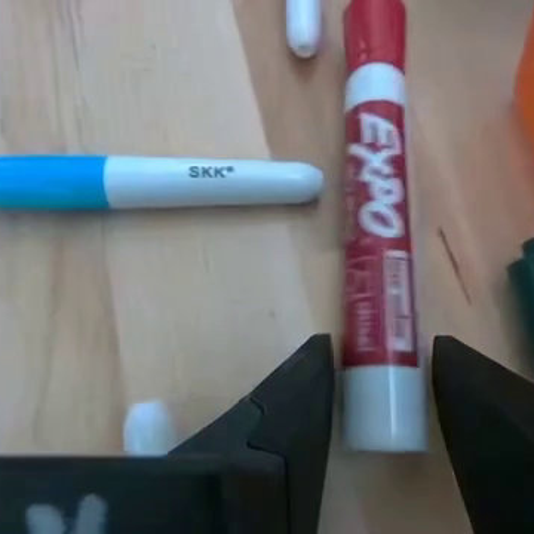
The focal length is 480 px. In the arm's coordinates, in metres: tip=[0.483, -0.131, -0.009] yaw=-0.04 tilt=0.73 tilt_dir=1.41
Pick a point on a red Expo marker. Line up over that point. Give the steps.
Red Expo marker: at (378, 223)
Where the gripper would land: (381, 350)
Gap right in the picture ≈ -0.003 m
Gap up in the picture ≈ 0.025 m
Picture right, in the arm's axes = (cos(yaw), sin(yaw)) = (cos(-0.04), sin(-0.04)) = (0.999, -0.040)
Picture up, in the arm's axes = (-sin(yaw), cos(yaw)) = (0.040, 0.999)
Move = gap right · picture right + gap up · picture up = -0.003 · (0.999, -0.040) + 0.025 · (0.040, 0.999) = (-0.002, 0.025) m
Goal = tip + move = (0.483, -0.131) + (-0.002, 0.025) = (0.481, -0.106) m
Length of the move = √((-0.002)² + 0.025²) = 0.025 m
Already lined up (within 0.02 m)? 0.025 ≥ 0.02, so no
